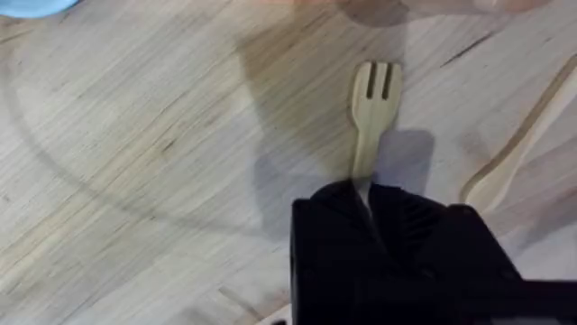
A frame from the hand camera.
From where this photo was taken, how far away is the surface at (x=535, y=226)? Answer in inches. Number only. 9.3
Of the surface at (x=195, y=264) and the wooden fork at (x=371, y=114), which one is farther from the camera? surface at (x=195, y=264)
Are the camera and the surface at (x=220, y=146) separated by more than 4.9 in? Yes
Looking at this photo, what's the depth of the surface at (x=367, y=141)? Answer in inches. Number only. 7.7
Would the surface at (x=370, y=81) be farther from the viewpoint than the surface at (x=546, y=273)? No
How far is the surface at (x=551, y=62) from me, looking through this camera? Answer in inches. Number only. 7.3
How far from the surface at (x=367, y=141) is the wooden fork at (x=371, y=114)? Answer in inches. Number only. 0.6
